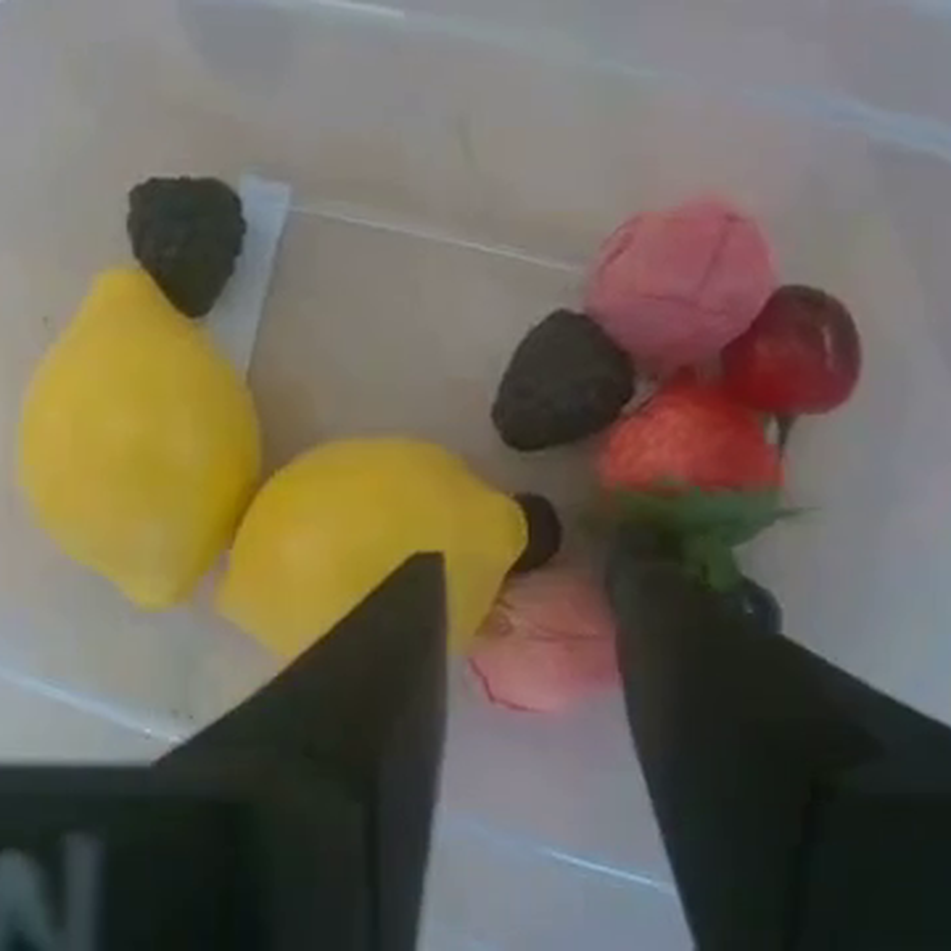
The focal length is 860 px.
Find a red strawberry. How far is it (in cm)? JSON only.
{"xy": [690, 445], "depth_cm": 13.4}
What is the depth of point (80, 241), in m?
0.182
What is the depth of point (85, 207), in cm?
18.1
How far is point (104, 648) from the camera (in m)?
0.181
